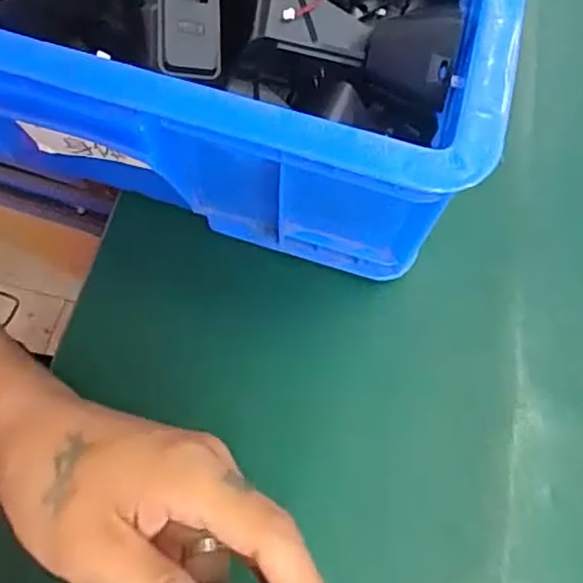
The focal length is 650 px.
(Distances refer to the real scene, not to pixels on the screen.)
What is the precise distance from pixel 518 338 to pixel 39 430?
0.252m

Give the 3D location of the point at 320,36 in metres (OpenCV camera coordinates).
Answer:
(0.013, -0.120, 0.282)

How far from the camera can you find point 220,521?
0.244 m

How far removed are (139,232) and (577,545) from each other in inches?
11.32

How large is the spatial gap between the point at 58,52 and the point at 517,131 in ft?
0.918

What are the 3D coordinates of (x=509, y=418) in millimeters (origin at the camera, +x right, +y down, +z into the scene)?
(112, 60, 366)

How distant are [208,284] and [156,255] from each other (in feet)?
0.127

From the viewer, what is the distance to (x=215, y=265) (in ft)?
1.372

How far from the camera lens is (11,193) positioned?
2.421 feet

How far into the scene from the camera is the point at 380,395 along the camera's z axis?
393 millimetres

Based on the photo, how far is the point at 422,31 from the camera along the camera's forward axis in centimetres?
27.8

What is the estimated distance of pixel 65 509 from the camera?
9.98 inches

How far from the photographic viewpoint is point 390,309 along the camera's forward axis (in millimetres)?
397

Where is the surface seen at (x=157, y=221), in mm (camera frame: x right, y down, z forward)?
(-87, -48, 408)

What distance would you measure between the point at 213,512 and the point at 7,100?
0.647 feet

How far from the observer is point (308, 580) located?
236 millimetres

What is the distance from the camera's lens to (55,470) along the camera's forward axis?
0.257 m

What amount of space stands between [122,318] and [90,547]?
0.190m
